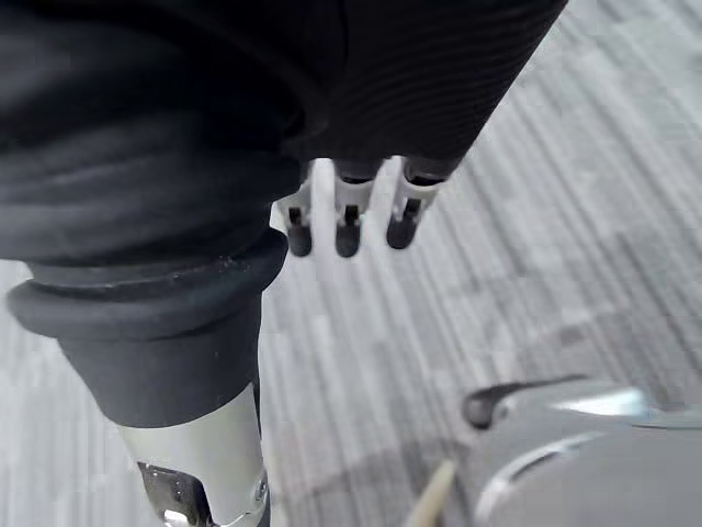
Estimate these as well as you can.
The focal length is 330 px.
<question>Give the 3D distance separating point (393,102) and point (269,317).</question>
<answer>I'd say 70.1 centimetres.</answer>
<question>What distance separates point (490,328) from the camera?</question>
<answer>Somewhere near 53.7 centimetres.</answer>
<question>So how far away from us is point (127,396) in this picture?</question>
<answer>The camera is 6.9 centimetres from point (127,396).</answer>
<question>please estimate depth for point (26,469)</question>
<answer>Its depth is about 104.2 centimetres.</answer>
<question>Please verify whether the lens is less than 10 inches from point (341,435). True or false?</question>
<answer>False.</answer>
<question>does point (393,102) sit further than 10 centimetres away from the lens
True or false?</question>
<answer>False.</answer>
